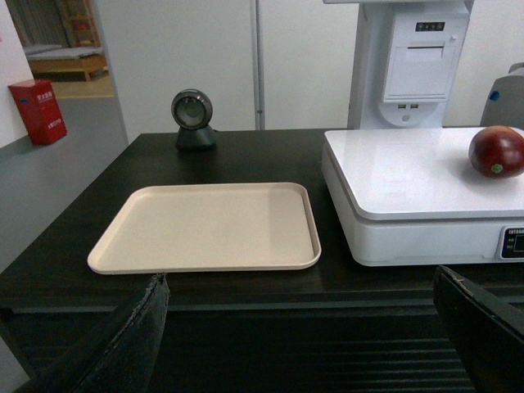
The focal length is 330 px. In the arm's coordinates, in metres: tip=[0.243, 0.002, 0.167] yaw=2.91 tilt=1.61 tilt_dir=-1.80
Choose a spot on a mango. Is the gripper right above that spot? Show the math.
Mango: pixel (497, 151)
Going straight down, the gripper lands: below the picture
Error right in the picture ≈ 0.269 m
Error up in the picture ≈ 0.299 m
Picture right, in the arm's axes = (cos(yaw), sin(yaw)) = (cos(2.91), sin(2.91)) = (-0.973, 0.230)
Picture up, in the arm's axes = (-sin(yaw), cos(yaw)) = (-0.230, -0.973)
Move = error right × picture right + error up × picture up = 0.269 × (-0.973, 0.230) + 0.299 × (-0.230, -0.973) = (-0.331, -0.229) m
New position = tip + move = (0.243, 0.002) + (-0.331, -0.229) = (-0.088, -0.227) m
Distance to move = √((-0.331)² + (-0.229)²) = 0.402 m
Lined up (within 0.02 m)? 0.402 ≥ 0.02, so no
